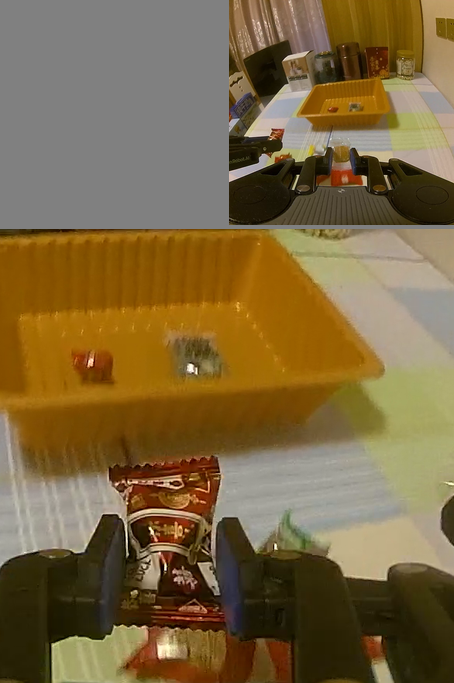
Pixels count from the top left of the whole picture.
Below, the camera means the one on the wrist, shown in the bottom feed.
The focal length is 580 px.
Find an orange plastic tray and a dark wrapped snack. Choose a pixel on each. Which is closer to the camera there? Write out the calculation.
Orange plastic tray: pixel (174, 257), depth ≈ 49.7 cm
Dark wrapped snack: pixel (197, 356), depth ≈ 42.8 cm
Depths: 42.8 < 49.7
Closer to the camera: dark wrapped snack
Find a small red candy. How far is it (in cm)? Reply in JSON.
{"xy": [92, 364], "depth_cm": 42.2}
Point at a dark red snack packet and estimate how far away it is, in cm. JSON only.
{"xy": [167, 518], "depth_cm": 15.2}
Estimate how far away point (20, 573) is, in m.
0.092
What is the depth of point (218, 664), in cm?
24.6
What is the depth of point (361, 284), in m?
0.610
